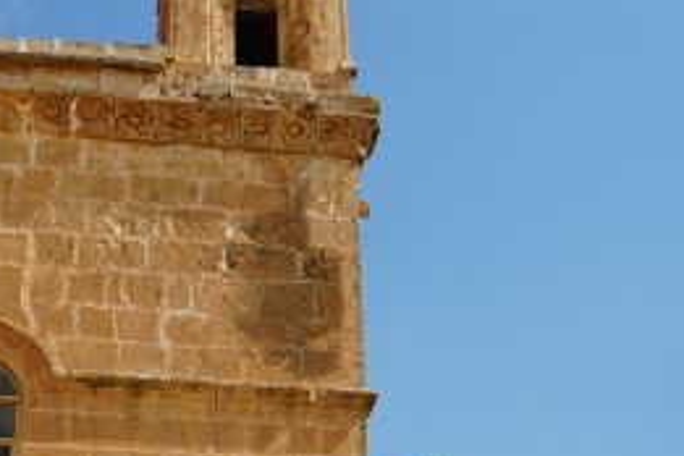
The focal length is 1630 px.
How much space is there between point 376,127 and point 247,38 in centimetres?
240

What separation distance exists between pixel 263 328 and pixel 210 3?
3.54m

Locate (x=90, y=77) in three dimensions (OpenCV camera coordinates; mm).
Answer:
(-2014, -1205, 13049)

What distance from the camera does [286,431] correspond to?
11995 mm

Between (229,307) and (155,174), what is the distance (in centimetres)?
130

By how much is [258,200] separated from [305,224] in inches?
16.5

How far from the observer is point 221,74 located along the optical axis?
532 inches

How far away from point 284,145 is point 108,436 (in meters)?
2.90

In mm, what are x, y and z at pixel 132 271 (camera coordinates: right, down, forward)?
(-1604, 328, 12392)

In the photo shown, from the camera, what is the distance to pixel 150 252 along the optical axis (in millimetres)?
12519

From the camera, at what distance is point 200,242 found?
1262 cm

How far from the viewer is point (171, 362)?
12.1 metres

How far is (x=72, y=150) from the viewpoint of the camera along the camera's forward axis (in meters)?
12.8

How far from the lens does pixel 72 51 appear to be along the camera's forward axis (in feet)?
43.0

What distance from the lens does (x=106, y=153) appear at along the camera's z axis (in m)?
12.9

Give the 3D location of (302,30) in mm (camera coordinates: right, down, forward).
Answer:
(-354, -1747, 14592)

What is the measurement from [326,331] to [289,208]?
113 cm

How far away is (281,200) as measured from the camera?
1295 centimetres
